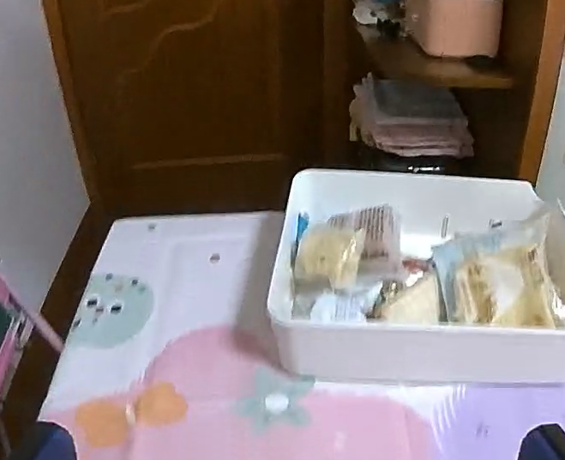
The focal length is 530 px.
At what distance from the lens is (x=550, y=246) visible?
56.4cm

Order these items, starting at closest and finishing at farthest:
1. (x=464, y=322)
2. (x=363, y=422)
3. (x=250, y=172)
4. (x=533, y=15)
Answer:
(x=363, y=422) → (x=464, y=322) → (x=533, y=15) → (x=250, y=172)

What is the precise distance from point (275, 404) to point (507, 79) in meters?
0.881

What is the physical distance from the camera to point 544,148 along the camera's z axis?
105.5 centimetres

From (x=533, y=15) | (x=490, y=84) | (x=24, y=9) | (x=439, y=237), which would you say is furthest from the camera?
(x=24, y=9)

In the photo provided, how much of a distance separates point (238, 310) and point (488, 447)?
0.297 m

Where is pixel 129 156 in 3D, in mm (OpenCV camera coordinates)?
(-533, -262, 1789)

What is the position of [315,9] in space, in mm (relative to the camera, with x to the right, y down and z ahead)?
(98, -668, 1494)

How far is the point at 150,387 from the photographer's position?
48.9 cm

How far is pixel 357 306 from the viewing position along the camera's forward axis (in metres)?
0.485

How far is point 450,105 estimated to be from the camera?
4.583 feet

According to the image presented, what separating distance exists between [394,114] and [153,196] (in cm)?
94.0

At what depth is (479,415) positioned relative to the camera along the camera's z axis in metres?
0.441

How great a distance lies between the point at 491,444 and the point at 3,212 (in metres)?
1.270

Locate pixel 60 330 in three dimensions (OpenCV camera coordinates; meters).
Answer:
(-0.662, 0.289, 1.452)

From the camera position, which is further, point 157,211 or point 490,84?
point 157,211

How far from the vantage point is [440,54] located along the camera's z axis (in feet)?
3.612

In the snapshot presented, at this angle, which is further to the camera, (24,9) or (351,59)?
(351,59)

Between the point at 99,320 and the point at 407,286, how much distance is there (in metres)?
0.341

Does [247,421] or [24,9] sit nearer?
[247,421]

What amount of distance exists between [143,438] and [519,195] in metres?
0.503

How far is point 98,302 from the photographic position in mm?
590

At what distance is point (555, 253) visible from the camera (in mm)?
547
